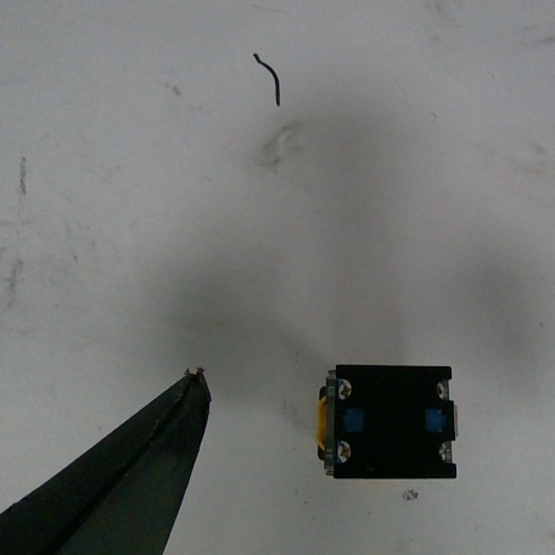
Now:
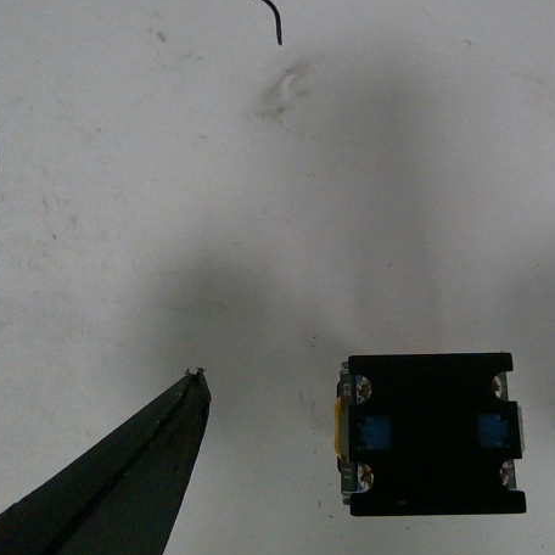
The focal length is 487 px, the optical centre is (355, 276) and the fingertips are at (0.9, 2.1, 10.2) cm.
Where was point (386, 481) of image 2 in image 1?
[359, 454]
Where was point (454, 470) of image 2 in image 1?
[408, 447]
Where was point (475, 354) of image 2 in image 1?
[426, 367]
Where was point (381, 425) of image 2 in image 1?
[357, 415]
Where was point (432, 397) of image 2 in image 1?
[395, 395]
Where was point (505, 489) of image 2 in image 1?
[443, 462]
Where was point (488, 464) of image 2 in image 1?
[432, 444]
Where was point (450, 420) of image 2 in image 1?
[407, 412]
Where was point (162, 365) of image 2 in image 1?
[166, 372]
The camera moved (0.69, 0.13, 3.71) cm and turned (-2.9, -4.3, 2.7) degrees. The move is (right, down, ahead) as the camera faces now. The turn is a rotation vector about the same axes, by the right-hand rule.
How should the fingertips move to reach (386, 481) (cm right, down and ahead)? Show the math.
Match in image 1: (359, 454)
Lens distortion: small
Corrected for the turn = (359, 454) rotated by (2.9, 4.3, -2.7) degrees = (403, 426)
Shift in y = 426 - 481 = -55 px
Pixels from centre = 426 - 276 = 150 px
Depth = (focal length · move down - pixels from centre · move ahead) / shift = (487 · 0.13 - 150 · 3.71) / (-55) = (63.31 - 556.5) / (-55) = -493.19 / (-55) = 9.0 cm
Right of the camera = (x - centre x) · depth / focal length = (386 - 355) · 9.0 / 487 = 0.6 cm
Down from the camera = (y - centre y) · depth / focal length = (481 - 276) · 9.0 / 487 = 3.8 cm
Offset = (right, down, depth) - fingertips = (0.6, 3.8, 9.0) - (0.9, 2.1, 10.2) = (-0.3, 1.7, -1.2) cm
Would closing now pinch that exact spot? yes
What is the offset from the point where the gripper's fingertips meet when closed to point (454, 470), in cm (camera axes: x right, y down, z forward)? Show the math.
Match in image 1: (408, 447)
Lens distortion: small
Corrected for the turn = (408, 447) rotated by (2.9, 4.3, -2.7) degrees = (452, 418)
Shift in y = 418 - 470 = -52 px
Pixels from centre = 418 - 276 = 142 px
Depth = (focal length · move down - pixels from centre · move ahead) / shift = (487 · 0.13 - 142 · 3.71) / (-52) = (63.31 - 526.82) / (-52) = -463.51 / (-52) = 8.9 cm
Right of the camera = (x - centre x) · depth / focal length = (454 - 355) · 8.9 / 487 = 1.8 cm
Down from the camera = (y - centre y) · depth / focal length = (470 - 276) · 8.9 / 487 = 3.5 cm
Offset = (right, down, depth) - fingertips = (1.8, 3.5, 8.9) - (0.9, 2.1, 10.2) = (0.9, 1.4, -1.3) cm
Would closing now pinch that exact spot? yes
